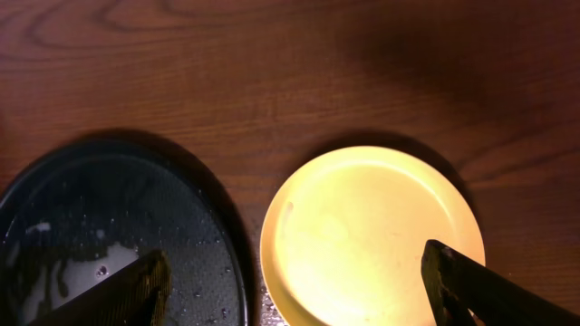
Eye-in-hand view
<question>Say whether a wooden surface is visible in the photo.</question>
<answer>Yes, it is.</answer>
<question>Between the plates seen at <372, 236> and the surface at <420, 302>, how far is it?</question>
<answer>7.0 cm</answer>
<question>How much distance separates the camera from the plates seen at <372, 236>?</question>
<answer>27.5 cm</answer>
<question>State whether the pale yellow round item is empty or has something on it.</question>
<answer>Empty</answer>
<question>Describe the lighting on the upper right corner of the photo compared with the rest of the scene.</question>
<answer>Darker, in shadow</answer>
